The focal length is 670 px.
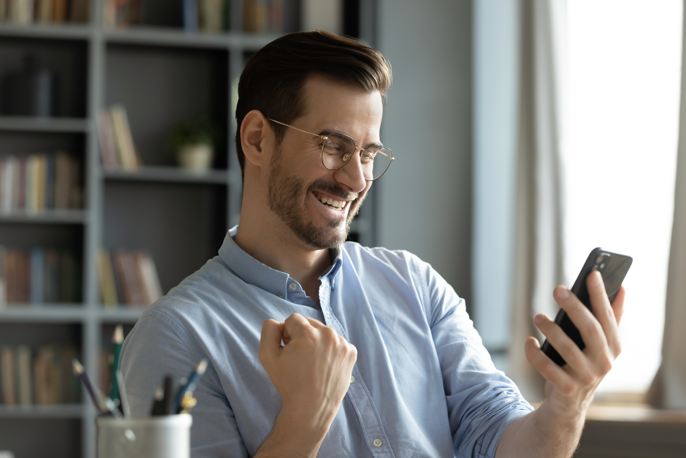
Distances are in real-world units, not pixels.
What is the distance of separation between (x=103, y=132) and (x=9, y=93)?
0.52 metres

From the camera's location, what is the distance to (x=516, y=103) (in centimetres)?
320

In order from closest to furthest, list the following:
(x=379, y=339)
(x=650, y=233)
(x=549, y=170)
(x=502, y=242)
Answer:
1. (x=379, y=339)
2. (x=650, y=233)
3. (x=549, y=170)
4. (x=502, y=242)

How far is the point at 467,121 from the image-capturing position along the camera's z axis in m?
3.41

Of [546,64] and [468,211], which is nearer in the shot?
[546,64]

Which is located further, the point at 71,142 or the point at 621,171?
the point at 71,142

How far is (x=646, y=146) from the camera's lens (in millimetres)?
2406

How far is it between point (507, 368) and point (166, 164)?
2.04m

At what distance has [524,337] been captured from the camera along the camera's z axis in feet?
9.41

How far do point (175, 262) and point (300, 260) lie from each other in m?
2.36

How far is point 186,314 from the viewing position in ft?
3.87

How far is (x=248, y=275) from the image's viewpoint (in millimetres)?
1306

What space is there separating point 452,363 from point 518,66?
207 cm

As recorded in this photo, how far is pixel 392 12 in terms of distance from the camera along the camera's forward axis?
3.38 m

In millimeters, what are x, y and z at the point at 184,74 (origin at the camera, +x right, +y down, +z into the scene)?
(-862, -839, 3639)

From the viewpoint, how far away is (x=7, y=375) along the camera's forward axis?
10.7 ft

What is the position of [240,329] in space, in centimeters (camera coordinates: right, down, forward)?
(-19, 18, 122)

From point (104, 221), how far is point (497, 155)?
6.80 ft

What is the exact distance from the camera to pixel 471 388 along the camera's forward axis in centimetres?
129

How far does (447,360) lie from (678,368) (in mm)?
1224

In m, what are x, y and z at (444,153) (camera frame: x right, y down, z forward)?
(0.52, -0.38, 3.40)

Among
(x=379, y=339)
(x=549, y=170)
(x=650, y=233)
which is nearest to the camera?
(x=379, y=339)

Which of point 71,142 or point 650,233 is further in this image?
point 71,142
